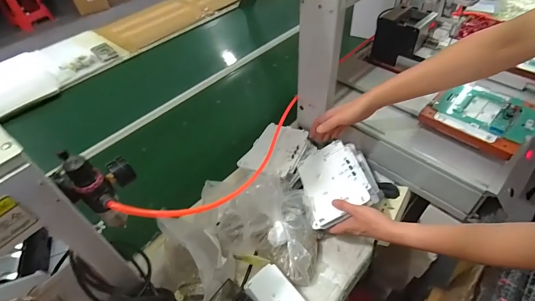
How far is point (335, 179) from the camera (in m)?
0.719
